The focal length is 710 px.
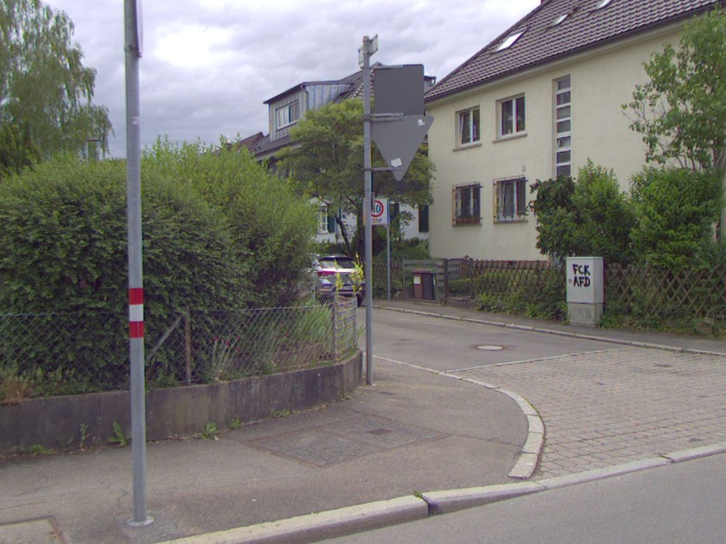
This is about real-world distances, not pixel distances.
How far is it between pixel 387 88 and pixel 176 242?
151 inches

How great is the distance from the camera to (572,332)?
14.8 m

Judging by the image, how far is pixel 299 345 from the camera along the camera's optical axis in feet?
25.2

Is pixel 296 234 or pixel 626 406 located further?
pixel 626 406

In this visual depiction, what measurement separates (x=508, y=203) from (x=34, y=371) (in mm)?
21374

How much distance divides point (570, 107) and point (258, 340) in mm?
17770

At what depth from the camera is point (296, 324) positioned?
797 centimetres

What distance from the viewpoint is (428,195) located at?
88.1 feet

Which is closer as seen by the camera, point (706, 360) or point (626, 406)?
point (626, 406)

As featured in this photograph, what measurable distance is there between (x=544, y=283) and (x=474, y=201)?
40.5 feet

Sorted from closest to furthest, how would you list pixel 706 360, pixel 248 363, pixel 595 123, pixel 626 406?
pixel 248 363
pixel 626 406
pixel 706 360
pixel 595 123

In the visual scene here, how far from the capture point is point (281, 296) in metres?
7.47

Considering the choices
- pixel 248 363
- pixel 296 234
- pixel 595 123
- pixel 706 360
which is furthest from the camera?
pixel 595 123

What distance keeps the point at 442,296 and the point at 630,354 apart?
9169mm

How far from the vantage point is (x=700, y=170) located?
15.1 m

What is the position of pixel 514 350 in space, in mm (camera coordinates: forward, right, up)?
(12294, 2517, -1261)

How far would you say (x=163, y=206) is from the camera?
5.97m

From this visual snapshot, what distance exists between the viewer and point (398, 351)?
12045 millimetres

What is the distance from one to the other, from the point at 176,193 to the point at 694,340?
1044 centimetres

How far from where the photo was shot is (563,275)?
16569mm

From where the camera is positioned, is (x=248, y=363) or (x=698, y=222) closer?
(x=248, y=363)

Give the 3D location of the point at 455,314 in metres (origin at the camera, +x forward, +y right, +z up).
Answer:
(18.01, 2.26, -1.02)

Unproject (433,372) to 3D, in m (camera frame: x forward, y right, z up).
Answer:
(9.81, 0.94, -1.31)
